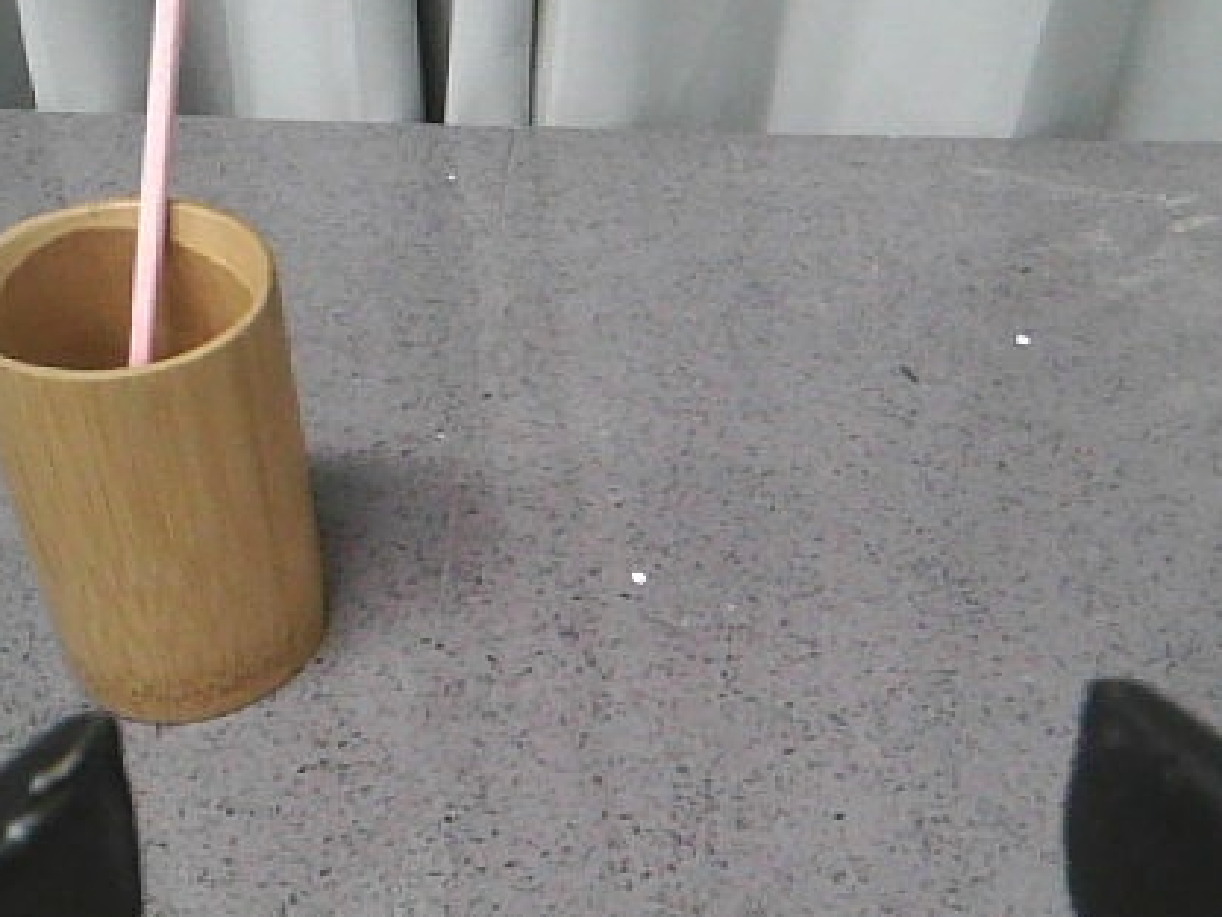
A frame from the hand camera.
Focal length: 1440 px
Operator: How far does the bamboo cylinder lie from the point of view of this shot, in m?
Robot: Approx. 0.359 metres.
Operator: I'd like to know the width of the bamboo cylinder. In m, please.
Robot: Approx. 0.074 metres.
Operator: What length does the bamboo cylinder have, in m?
Robot: Approx. 0.146 metres.
